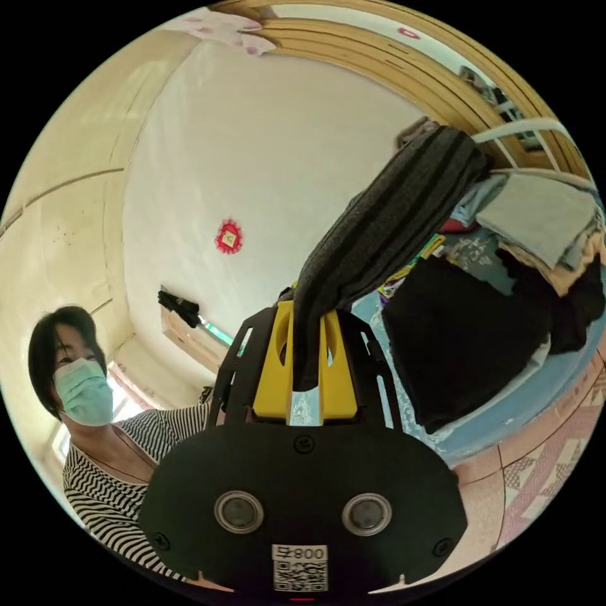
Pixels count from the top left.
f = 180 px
how far is the surface at <154, 237> from the surface at <211, 325> in real life
No need to be exact. Answer: 1.2 m
the depth at the surface at <154, 237>? No need to be exact. Answer: 1.4 m
How far off is the surface at <148, 343> from whoever took this picture? No need to be exact. Answer: 2.8 m
The surface at <211, 325> and the surface at <169, 190>: which one is nearer to the camera? Answer: the surface at <169, 190>
3.7 m — is the surface at <204, 377> closer than that to the camera? Answer: yes
Depth of the surface at <209, 273> from the viewer? No need to be exact. Answer: 1.5 m
